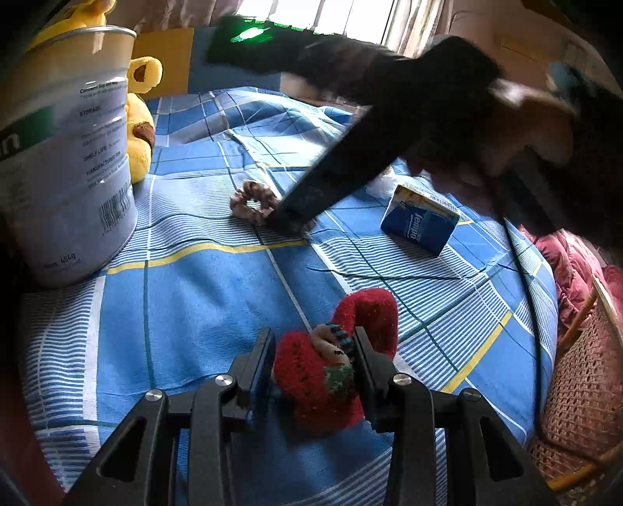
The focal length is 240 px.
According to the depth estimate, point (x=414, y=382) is 7.1 cm from the camera.
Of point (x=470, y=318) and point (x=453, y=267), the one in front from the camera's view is point (x=470, y=318).
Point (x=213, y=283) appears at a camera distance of 14.4 cm.
